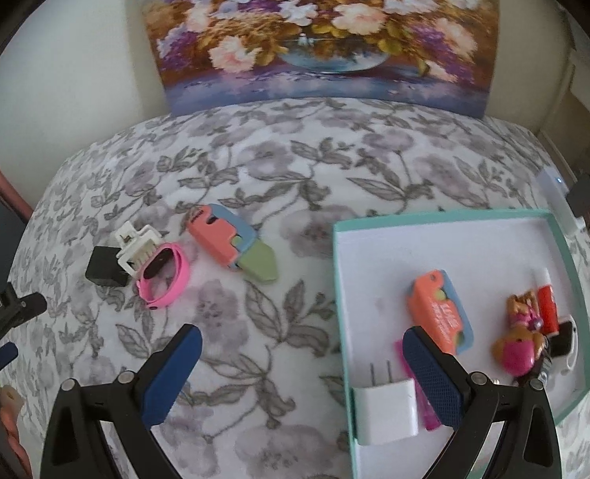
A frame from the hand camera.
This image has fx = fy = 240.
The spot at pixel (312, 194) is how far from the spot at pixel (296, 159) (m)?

0.059 m

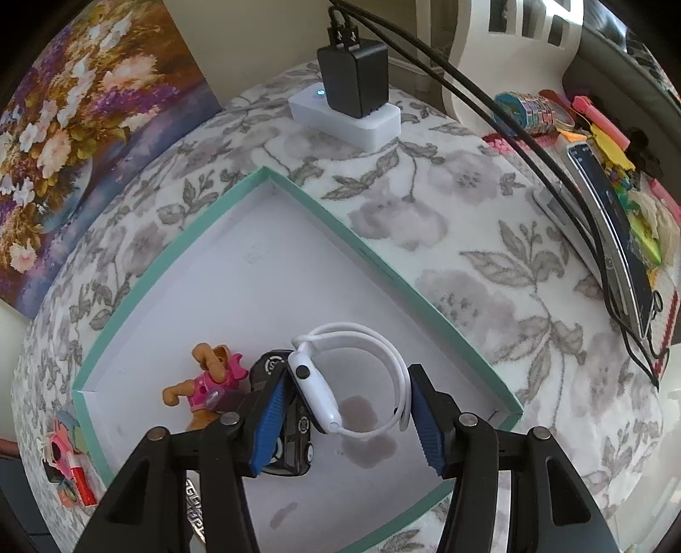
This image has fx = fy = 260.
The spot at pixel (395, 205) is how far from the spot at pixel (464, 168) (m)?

0.079 m

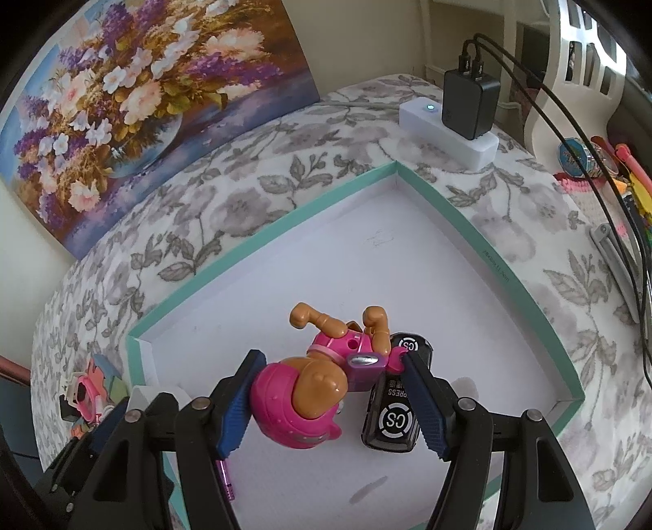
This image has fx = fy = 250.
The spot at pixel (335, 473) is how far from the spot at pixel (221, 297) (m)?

0.164 m

